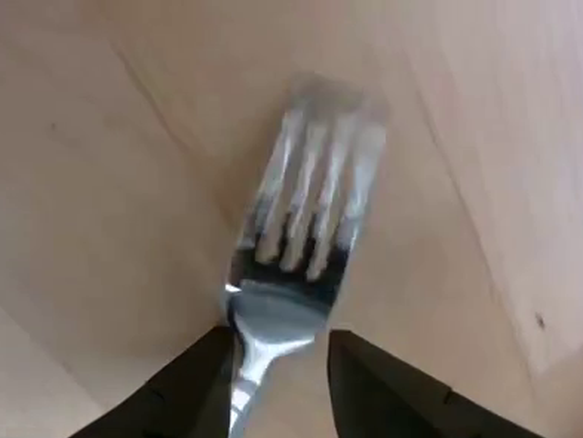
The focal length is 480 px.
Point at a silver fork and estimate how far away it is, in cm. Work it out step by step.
Position in the image: (284, 287)
Opposite edges: (230, 431), (350, 89)
Size in pixels = √((350 − 230)² + (431 − 89)²) = 362 px
Actual size ≈ 8.2 cm
Distance from the camera = focal length × actual size / size in pixels = 480 × 8.2 / 362 = 10.9 cm
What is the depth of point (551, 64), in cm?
10.2
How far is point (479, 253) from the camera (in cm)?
11.6
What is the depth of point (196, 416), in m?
0.067
